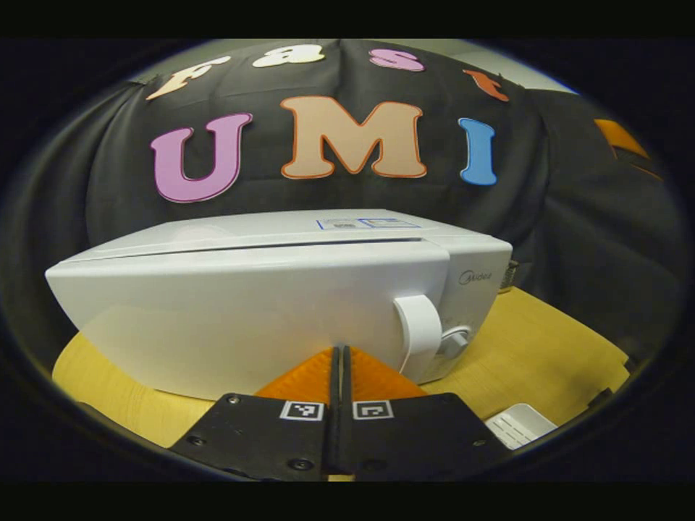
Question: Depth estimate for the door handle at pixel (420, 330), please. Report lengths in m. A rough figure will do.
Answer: ~0.13 meters.

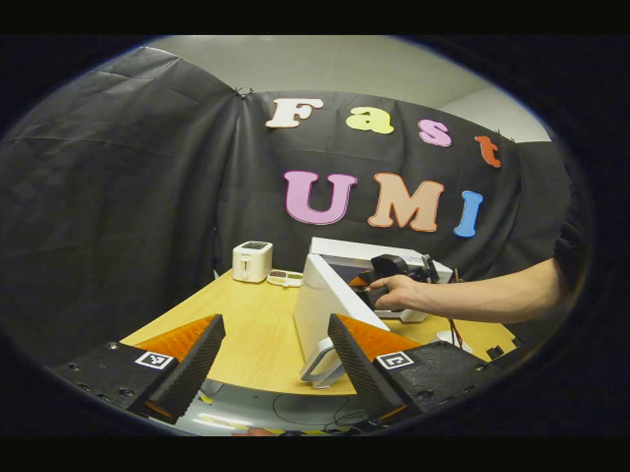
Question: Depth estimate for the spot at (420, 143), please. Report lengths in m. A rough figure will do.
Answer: ~0.87 meters.

